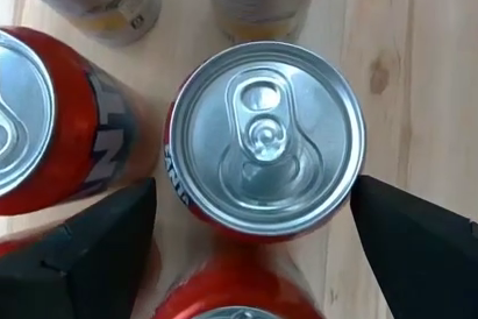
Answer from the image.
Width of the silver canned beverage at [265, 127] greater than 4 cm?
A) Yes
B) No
A
